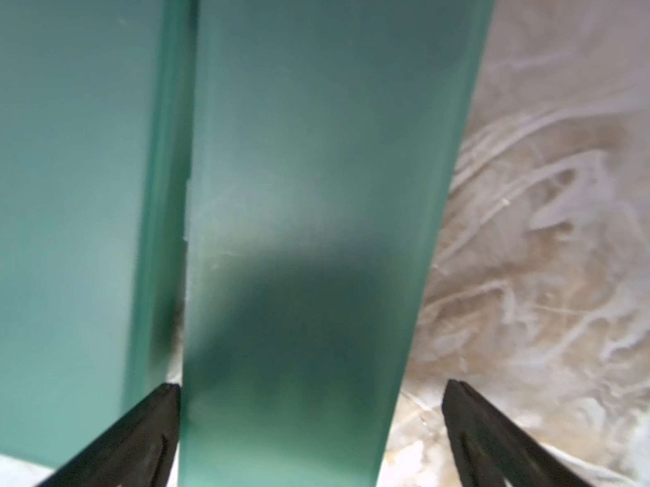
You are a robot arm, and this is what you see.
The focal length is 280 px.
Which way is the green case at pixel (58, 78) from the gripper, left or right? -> From what I can see, left.
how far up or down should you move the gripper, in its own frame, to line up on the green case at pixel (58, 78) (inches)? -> You'd move 3.6 inches up.
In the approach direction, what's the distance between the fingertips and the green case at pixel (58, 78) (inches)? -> Still 0.7 inches.
